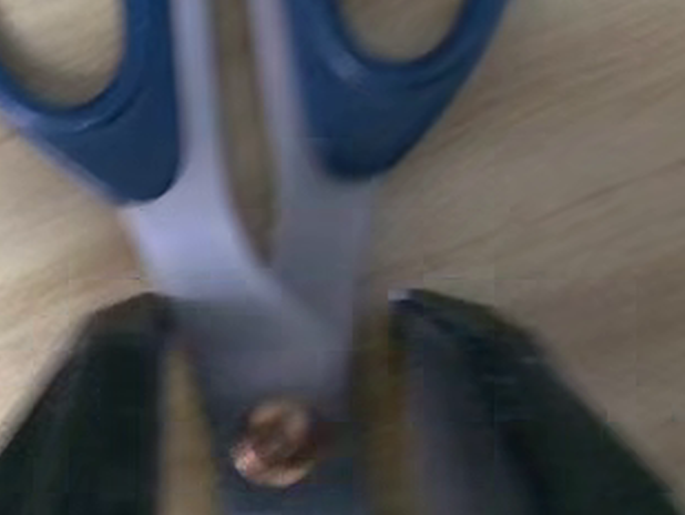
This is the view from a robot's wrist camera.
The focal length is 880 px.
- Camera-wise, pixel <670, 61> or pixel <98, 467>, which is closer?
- pixel <98, 467>
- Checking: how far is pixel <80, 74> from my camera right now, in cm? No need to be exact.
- approx. 11 cm
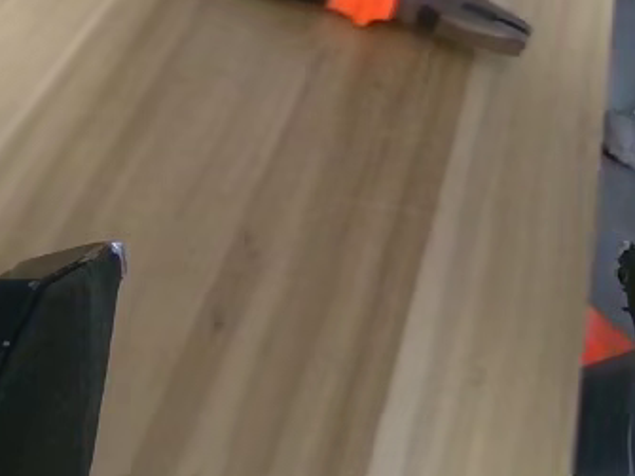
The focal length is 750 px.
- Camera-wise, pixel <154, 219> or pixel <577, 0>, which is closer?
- pixel <154, 219>
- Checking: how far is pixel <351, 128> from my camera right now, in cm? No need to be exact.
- approx. 26 cm
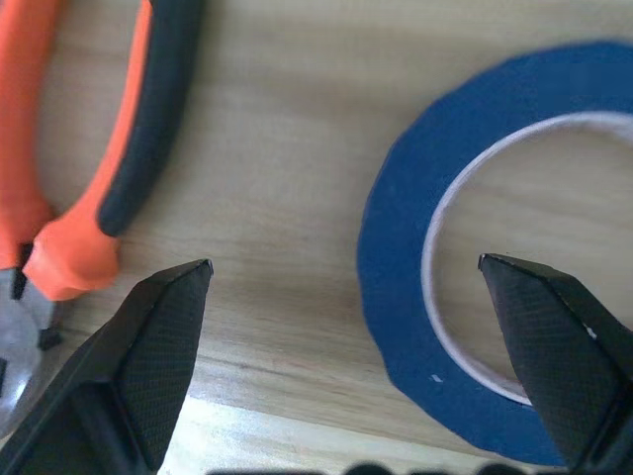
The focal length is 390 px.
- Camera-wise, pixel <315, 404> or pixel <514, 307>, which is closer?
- pixel <514, 307>
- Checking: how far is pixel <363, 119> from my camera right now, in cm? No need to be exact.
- approx. 11 cm
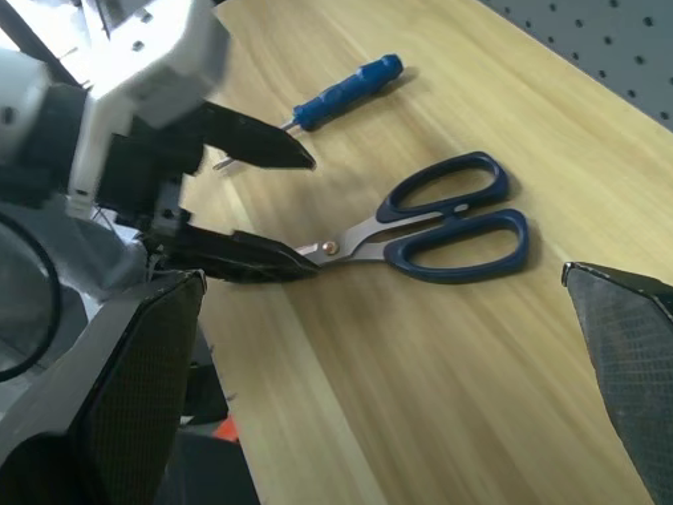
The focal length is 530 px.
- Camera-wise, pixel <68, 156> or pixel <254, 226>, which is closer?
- pixel <68, 156>
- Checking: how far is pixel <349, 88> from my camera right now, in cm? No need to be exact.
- approx. 37 cm
